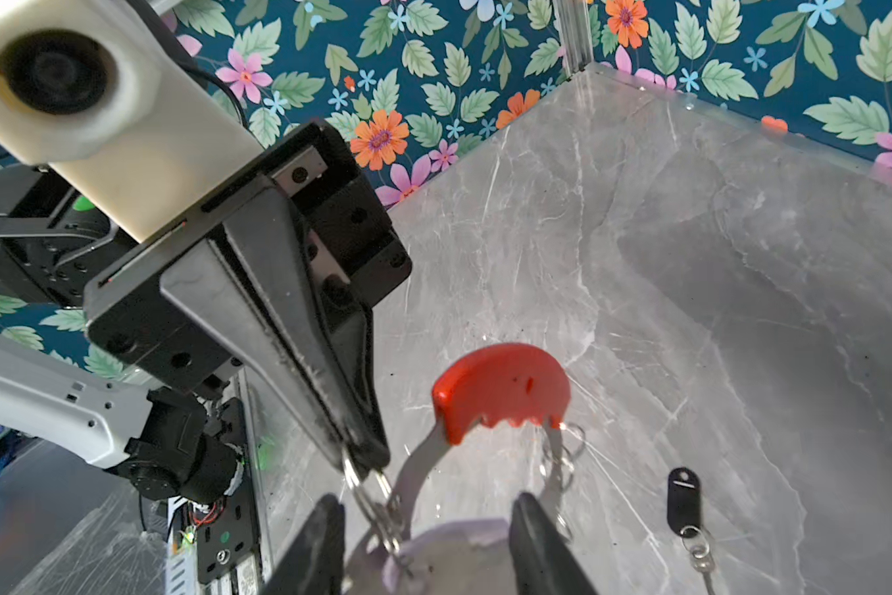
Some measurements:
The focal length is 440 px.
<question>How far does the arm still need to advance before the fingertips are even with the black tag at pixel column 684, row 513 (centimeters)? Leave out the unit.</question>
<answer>15.9</answer>
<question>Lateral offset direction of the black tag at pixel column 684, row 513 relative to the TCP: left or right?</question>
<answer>right</answer>
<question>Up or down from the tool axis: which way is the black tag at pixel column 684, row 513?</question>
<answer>down</answer>
